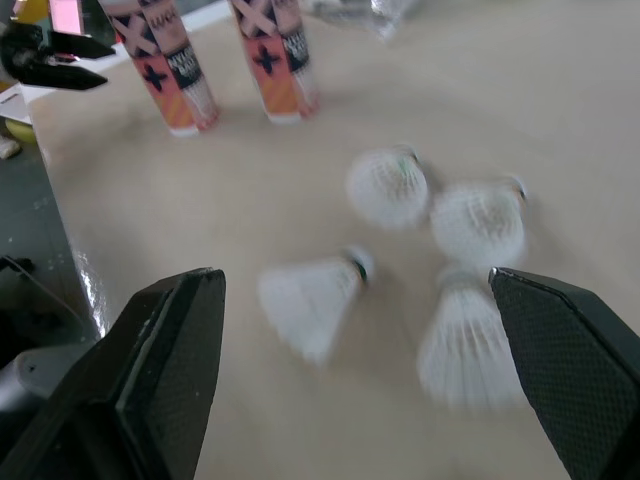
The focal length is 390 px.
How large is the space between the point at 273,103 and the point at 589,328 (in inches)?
15.73

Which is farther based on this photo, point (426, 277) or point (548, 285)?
point (426, 277)

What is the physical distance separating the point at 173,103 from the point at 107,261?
0.19 meters

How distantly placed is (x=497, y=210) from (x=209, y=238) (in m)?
0.22

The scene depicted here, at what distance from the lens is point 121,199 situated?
1.295 feet

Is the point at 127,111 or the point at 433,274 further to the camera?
the point at 127,111

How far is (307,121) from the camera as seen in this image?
422 mm

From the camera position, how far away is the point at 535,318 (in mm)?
83

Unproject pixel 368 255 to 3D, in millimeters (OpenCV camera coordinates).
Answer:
(33, 9, 280)

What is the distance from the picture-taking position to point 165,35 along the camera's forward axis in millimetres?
370

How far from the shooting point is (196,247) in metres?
0.32

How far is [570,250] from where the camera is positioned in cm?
25.2

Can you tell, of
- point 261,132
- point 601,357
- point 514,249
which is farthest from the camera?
point 261,132

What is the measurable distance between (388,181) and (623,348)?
10.82 inches

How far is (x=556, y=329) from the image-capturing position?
7.5cm

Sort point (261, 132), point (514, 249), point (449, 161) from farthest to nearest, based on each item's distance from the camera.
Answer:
point (261, 132), point (449, 161), point (514, 249)

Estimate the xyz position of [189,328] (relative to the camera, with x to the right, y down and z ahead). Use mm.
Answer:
(-24, 16, 71)

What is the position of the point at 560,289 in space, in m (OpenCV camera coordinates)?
(0.047, 0.009, 0.077)

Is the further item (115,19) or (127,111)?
(127,111)

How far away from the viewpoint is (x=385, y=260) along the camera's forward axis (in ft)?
0.90

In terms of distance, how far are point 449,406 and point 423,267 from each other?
0.09 metres

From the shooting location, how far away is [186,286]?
0.08 metres

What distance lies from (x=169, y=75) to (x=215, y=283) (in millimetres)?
376
